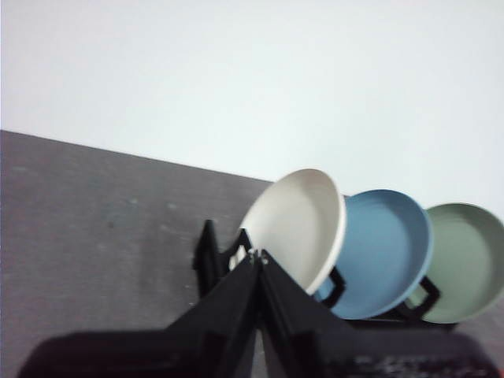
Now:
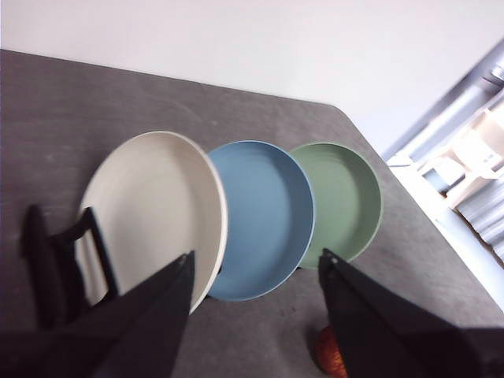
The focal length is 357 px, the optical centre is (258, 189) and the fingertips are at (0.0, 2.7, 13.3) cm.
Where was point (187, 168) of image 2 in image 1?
[317, 196]
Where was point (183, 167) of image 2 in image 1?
[313, 196]
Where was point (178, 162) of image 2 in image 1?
[310, 193]
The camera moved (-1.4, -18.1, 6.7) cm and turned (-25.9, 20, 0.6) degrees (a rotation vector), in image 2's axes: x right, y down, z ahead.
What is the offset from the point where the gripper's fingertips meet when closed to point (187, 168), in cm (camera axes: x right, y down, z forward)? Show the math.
In image 1: (317, 196)
Lens distortion: small
Corrected for the turn = (317, 196) rotated by (25.9, -20, -0.6) degrees = (187, 22)
Parallax in y = 22 - 168 = -146 px
Pixels from centre = 22 - 189 = -167 px
Depth = (focal length * move down - pixels from centre * move ahead) / parallax = (357 * (-18.1) - (-167) * 6.7) / (-146) = (-6461.7 - (-1118.9)) / (-146) = -5342.8 / (-146) = 36.6 cm
Right of the camera = (x - centre x) * depth / focal length = (187 - 258) * 36.6 / 357 = -7.3 cm
Down from the camera = (y - centre y) * depth / focal length = (168 - 189) * 36.6 / 357 = -2.2 cm
From the fingertips = (right, down, depth) - fingertips = (-7.3, -2.2, 36.6) - (0.0, 2.7, 13.3) = (-7.3, -4.9, 23.3) cm
Would closing now pinch that exact spot? no
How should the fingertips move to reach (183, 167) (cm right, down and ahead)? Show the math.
In image 1: (313, 196)
Lens distortion: small
Corrected for the turn = (313, 196) rotated by (25.9, -20, -0.6) degrees = (183, 22)
Parallax in y = 22 - 167 = -145 px
Pixels from centre = 22 - 189 = -167 px
Depth = (focal length * move down - pixels from centre * move ahead) / parallax = (357 * (-18.1) - (-167) * 6.7) / (-145) = (-6461.7 - (-1118.9)) / (-145) = -5342.8 / (-145) = 36.8 cm
Right of the camera = (x - centre x) * depth / focal length = (183 - 258) * 36.8 / 357 = -7.7 cm
Down from the camera = (y - centre y) * depth / focal length = (167 - 189) * 36.8 / 357 = -2.3 cm
From the fingertips = (right, down, depth) - fingertips = (-7.7, -2.3, 36.8) - (0.0, 2.7, 13.3) = (-7.7, -5.0, 23.5) cm
Would closing now pinch that exact spot? no
